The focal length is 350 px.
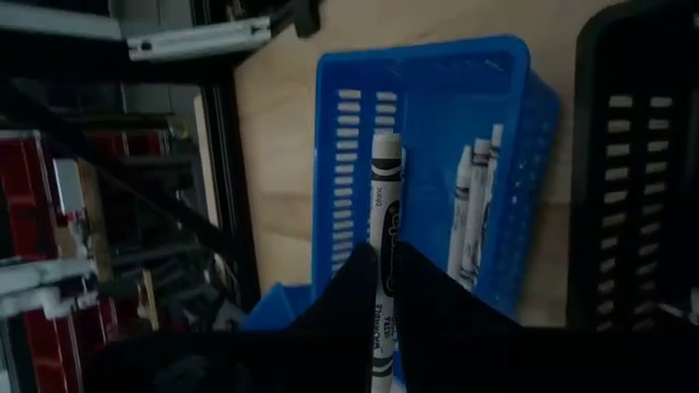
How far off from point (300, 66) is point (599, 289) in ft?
0.885

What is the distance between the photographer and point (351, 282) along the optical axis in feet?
0.253

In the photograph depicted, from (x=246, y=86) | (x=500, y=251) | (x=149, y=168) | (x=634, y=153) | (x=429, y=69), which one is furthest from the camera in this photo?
(x=149, y=168)

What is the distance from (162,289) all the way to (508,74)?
8.352 feet

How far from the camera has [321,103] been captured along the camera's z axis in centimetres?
18.9

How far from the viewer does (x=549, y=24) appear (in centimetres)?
14.5

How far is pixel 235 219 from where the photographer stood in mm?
431

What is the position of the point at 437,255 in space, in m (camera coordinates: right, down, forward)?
(0.050, 0.033, 0.209)

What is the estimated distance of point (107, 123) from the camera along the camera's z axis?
3448 millimetres

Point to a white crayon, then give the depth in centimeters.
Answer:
(382,234), 9.7 centimeters

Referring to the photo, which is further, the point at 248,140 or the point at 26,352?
the point at 26,352

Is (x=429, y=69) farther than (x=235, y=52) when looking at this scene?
No

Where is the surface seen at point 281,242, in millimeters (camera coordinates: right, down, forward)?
(-77, 47, 385)

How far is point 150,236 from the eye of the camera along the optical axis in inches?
99.57

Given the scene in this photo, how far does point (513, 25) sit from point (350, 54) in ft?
0.243

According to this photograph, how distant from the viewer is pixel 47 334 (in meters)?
2.919

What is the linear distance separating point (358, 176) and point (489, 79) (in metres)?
0.095

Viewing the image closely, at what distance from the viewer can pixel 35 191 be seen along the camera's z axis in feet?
8.831
